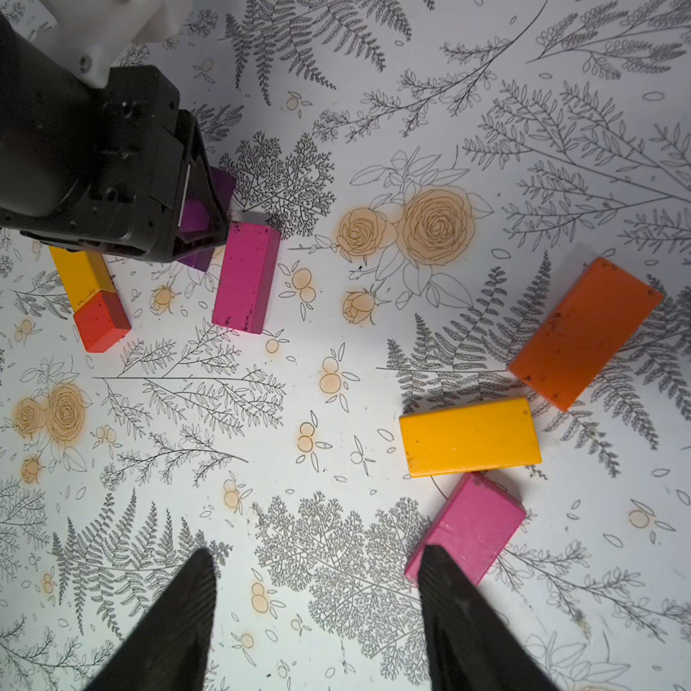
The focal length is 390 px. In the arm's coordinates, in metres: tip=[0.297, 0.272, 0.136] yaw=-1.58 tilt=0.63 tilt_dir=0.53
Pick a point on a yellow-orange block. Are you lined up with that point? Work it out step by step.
Yellow-orange block: at (470, 436)
Where the gripper would land if lowered vertically: (395, 464)
Error right in the image ≈ 0.038 m
Error up in the image ≈ 0.018 m
Image right, in the arm's axes = (cos(yaw), sin(yaw)) = (cos(-1.58), sin(-1.58)) = (-0.009, -1.000)
Image up, in the arm's axes = (-sin(yaw), cos(yaw)) = (1.000, -0.009)
Move = error right · image right + error up · image up = 0.038 · (-0.009, -1.000) + 0.018 · (1.000, -0.009) = (0.018, -0.038) m
Goal = tip + move = (0.297, 0.272) + (0.018, -0.038) = (0.315, 0.234) m
Length of the move = √(0.018² + (-0.038)²) = 0.042 m
Lined up (within 0.02 m)? 0.042 ≥ 0.02, so no
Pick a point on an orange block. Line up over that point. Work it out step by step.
Orange block: at (584, 331)
Where the gripper would land if lowered vertically: (395, 464)
Error right in the image ≈ 0.085 m
Error up in the image ≈ 0.064 m
Image right, in the arm's axes = (cos(yaw), sin(yaw)) = (cos(-1.58), sin(-1.58)) = (-0.009, -1.000)
Image up, in the arm's axes = (-sin(yaw), cos(yaw)) = (1.000, -0.009)
Move = error right · image right + error up · image up = 0.085 · (-0.009, -1.000) + 0.064 · (1.000, -0.009) = (0.063, -0.086) m
Goal = tip + move = (0.297, 0.272) + (0.063, -0.086) = (0.360, 0.186) m
Length of the move = √(0.063² + (-0.086)²) = 0.107 m
Lined up already (within 0.02 m)? 0.107 ≥ 0.02, so no
